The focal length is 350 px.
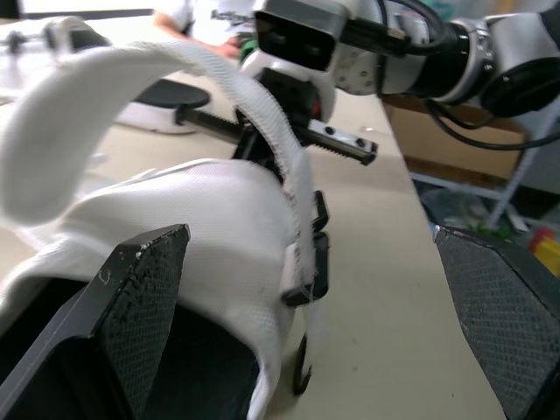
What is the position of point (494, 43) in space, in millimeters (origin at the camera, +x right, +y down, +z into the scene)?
(170, -134, 272)

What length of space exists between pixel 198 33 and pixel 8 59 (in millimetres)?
929

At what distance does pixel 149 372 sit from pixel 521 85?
322mm

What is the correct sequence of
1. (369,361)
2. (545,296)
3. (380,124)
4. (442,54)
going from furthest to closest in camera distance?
1. (380,124)
2. (442,54)
3. (369,361)
4. (545,296)

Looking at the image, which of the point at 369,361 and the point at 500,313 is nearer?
the point at 500,313

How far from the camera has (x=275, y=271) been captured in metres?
0.112

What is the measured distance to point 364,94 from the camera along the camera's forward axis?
0.917 ft

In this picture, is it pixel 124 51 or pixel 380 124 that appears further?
pixel 380 124

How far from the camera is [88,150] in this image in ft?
0.356

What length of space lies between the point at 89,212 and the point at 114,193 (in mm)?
11

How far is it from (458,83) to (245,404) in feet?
0.937

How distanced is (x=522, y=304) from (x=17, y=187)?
0.119 meters

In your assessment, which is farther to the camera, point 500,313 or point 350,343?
point 350,343

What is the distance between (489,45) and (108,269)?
0.318 metres

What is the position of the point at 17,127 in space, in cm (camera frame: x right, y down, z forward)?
(-6.2, -2.0, 8.0)

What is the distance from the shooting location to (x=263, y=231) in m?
0.123

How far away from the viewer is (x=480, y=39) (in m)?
0.266

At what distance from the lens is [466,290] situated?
83 mm

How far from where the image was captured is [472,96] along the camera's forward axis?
0.962 feet

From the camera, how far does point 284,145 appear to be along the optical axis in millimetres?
95

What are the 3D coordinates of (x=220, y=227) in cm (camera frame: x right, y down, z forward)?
(-2.0, 0.5, 11.6)

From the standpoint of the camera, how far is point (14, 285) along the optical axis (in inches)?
3.49

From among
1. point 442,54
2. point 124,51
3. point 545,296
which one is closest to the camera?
point 545,296
